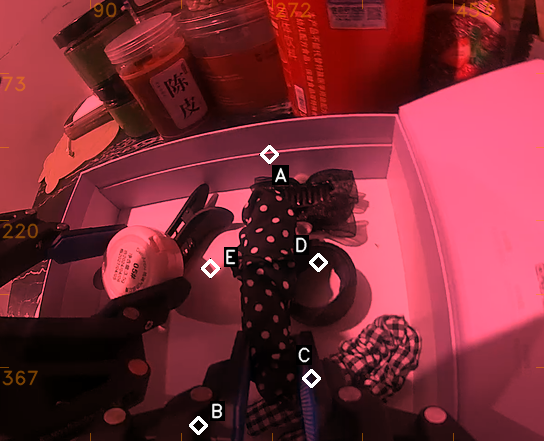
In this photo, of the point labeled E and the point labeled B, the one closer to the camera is the point labeled B.
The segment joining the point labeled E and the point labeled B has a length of 0.127 meters.
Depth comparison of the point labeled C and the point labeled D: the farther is the point labeled D.
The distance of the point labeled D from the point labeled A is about 0.074 meters.
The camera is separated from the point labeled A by 0.177 meters.
